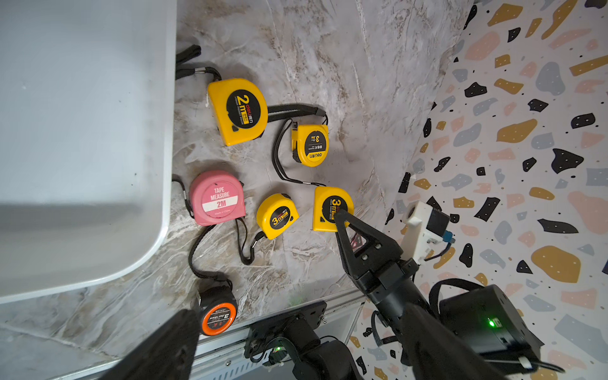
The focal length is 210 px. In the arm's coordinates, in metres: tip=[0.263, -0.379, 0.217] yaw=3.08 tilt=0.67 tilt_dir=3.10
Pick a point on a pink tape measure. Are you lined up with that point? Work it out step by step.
Pink tape measure: at (216, 190)
Where the gripper would land if lowered straight down: (189, 181)
Gap right in the picture: about 0.023 m
Gap up in the picture: about -0.012 m
Picture right, in the arm's axes = (cos(yaw), sin(yaw)) = (cos(3.08), sin(3.08)) = (-0.998, 0.062)
Picture up, in the arm's axes = (-sin(yaw), cos(yaw)) = (-0.062, -0.998)
Move = gap right * picture right + gap up * picture up = 0.023 * (-0.998, 0.062) + (-0.012) * (-0.062, -0.998) = (-0.022, 0.013) m
New position = tip + move = (0.263, -0.379) + (-0.022, 0.013) = (0.241, -0.366) m
Distance to move = sqrt((-0.022)^2 + 0.013^2) = 0.026 m
Lined up (within 0.02 m)? 0.026 >= 0.02, so no
